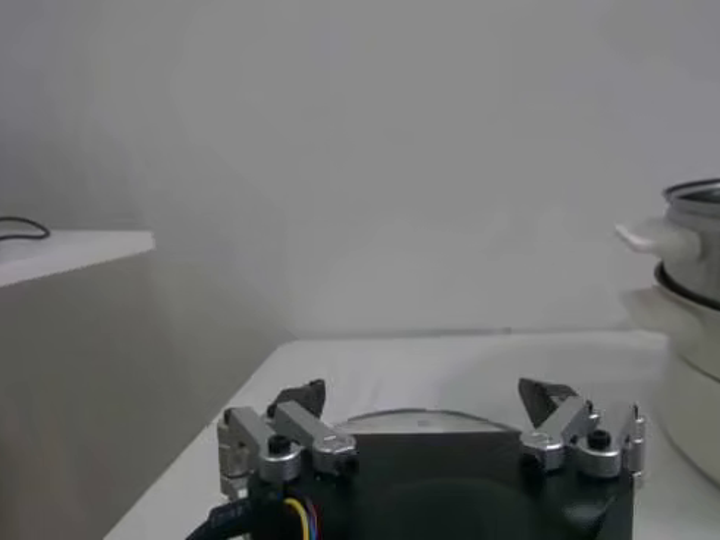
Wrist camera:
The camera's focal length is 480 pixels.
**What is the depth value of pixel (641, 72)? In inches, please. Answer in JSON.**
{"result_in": 22.7}

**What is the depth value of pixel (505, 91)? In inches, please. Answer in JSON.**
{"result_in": 24.4}

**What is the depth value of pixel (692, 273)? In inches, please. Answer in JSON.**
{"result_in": 13.1}

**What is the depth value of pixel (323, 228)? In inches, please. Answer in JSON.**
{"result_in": 28.7}

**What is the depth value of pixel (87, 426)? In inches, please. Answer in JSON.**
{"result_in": 37.0}

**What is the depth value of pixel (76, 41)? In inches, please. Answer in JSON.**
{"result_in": 29.4}

